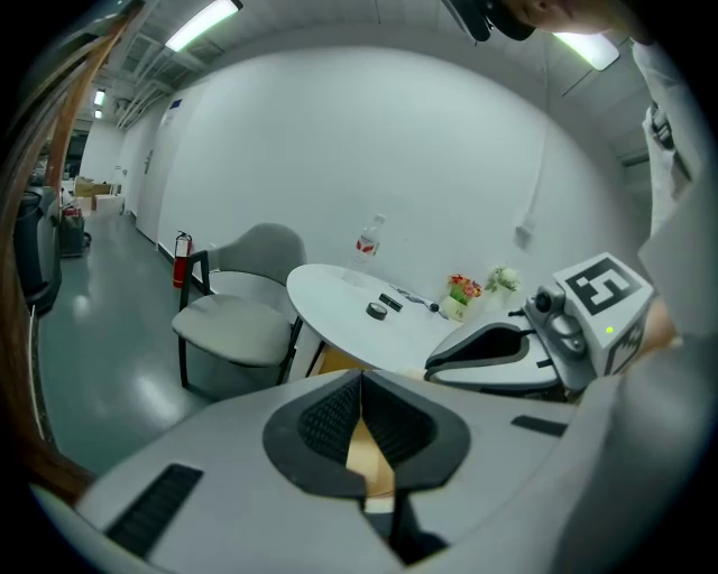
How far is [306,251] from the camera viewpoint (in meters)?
0.872

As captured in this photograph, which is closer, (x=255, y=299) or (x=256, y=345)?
(x=256, y=345)

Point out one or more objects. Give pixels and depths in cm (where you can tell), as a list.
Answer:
- grey chair (242, 314): 62.9 cm
- water bottle (367, 238)
- compact (376, 312): 37.7 cm

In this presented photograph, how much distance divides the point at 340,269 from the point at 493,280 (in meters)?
0.714

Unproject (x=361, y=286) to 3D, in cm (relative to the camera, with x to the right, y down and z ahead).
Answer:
(0.9, -0.1, 56.4)

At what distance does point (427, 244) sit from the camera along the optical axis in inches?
29.80

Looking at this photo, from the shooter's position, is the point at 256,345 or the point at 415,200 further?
the point at 415,200

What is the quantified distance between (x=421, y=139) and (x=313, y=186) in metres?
0.596

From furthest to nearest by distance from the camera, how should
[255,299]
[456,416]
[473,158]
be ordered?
[255,299] → [473,158] → [456,416]

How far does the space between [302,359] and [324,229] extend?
2.064 ft

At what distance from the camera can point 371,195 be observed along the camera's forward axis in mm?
755

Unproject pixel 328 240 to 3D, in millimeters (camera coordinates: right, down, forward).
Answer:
(-157, -237, 840)

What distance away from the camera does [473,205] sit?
0.674 meters

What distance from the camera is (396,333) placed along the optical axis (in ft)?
1.162

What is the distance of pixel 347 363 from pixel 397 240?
59.3cm

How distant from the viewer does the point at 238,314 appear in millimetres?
613

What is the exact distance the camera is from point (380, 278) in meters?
0.829

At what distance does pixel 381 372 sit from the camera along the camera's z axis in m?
0.102
